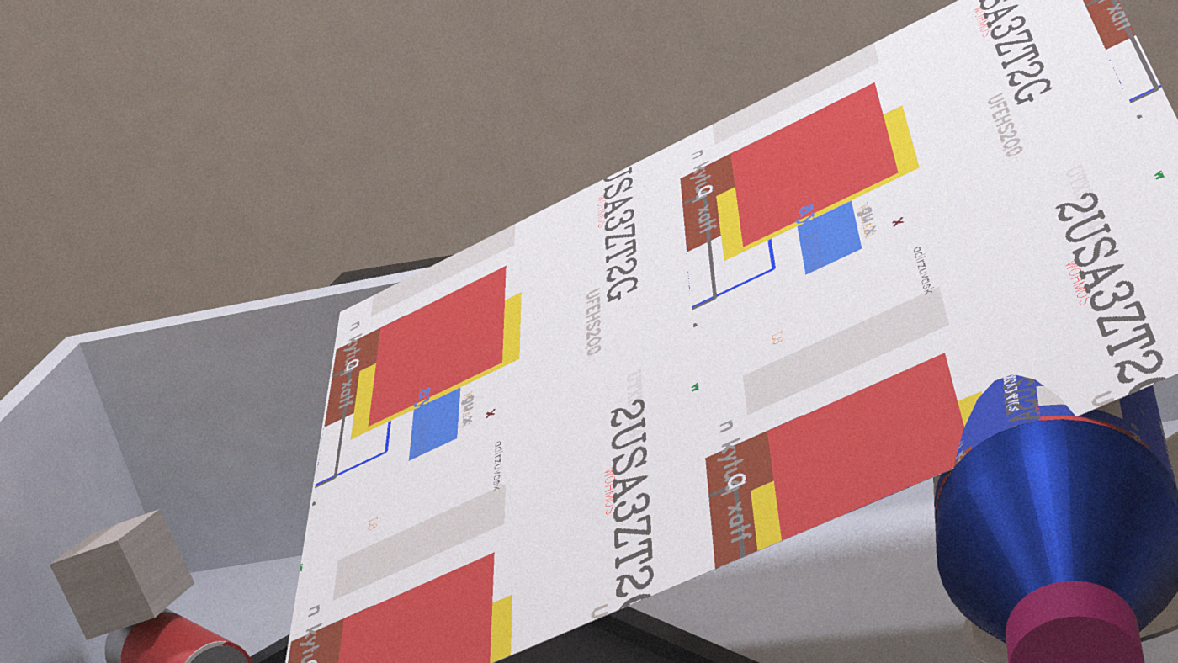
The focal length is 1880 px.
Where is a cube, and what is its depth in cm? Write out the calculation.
Position in the image: (122, 575)
Opposite edges: (68, 601), (177, 549)
Span in the image = sqrt((177 - 68)^2 + (601 - 549)^2) = 121 px
True span ≈ 4.5 cm
Depth = focal length * true span / span in the image = 1880 * 4.5 / 121 = 69.9 cm
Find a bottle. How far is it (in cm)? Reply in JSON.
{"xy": [1059, 523], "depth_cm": 43.9}
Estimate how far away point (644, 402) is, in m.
0.560
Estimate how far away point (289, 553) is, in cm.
83.3
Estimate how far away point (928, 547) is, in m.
0.699
